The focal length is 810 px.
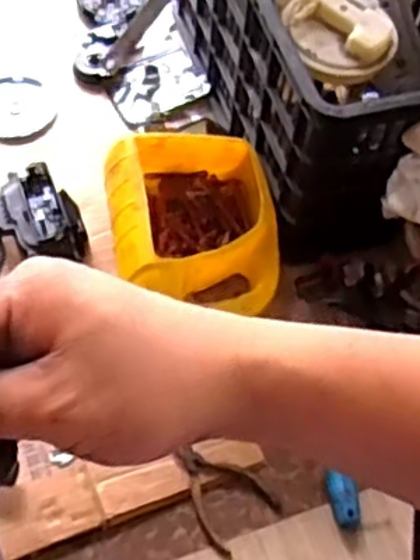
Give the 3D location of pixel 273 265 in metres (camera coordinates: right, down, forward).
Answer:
(0.072, -0.017, 0.923)

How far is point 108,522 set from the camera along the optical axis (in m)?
0.815

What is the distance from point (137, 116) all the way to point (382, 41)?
0.389 m

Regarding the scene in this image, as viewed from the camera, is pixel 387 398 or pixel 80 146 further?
pixel 80 146

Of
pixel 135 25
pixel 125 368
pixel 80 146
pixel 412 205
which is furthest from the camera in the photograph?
pixel 80 146

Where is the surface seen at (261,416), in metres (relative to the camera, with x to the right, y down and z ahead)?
(0.018, 0.048, 0.293)

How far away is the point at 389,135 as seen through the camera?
31.82 inches

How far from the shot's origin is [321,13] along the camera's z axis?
82.1cm

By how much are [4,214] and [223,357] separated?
68.1cm

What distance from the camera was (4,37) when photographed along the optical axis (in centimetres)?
112.4

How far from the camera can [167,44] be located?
112.4 cm

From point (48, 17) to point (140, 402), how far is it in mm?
991

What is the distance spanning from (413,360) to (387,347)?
0.034ft

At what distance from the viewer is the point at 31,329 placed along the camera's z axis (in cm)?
28.4

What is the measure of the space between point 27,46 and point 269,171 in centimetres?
41.2

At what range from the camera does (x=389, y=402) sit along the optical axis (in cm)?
28.9

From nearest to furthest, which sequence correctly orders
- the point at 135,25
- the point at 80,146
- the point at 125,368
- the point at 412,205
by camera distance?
the point at 125,368 → the point at 412,205 → the point at 135,25 → the point at 80,146

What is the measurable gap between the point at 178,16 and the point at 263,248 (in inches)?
17.37

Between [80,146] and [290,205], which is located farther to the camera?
[80,146]

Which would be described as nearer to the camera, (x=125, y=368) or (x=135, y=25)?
(x=125, y=368)

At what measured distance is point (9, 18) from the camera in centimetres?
114.8

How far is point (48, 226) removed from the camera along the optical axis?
0.899 m

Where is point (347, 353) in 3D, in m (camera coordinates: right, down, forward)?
(0.049, 0.026, 0.295)
